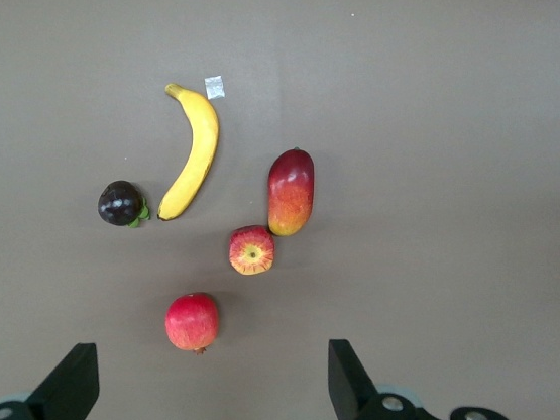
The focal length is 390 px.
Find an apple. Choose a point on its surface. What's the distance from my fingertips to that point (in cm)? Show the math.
Where the fingertips would meet: pixel (215, 350), depth ~ 16.4 cm
Apple: pixel (251, 250), depth ~ 52.9 cm
Ahead = object depth - fingertip depth = 52.9 - 16.4 = 36.5 cm
Right of the fingertips ~ 2.6 cm
Down from the fingertips ~ 0.3 cm
Distance = sqrt(ahead**2 + right**2 + down**2) = sqrt(36.5**2 + 2.6**2 + 0.3**2) = 36.6 cm
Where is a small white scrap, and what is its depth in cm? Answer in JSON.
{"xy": [213, 82], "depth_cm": 55.0}
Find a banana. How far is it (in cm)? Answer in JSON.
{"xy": [200, 112], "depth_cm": 52.9}
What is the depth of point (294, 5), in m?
0.53
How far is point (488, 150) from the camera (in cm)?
56.1
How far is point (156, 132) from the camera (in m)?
0.56
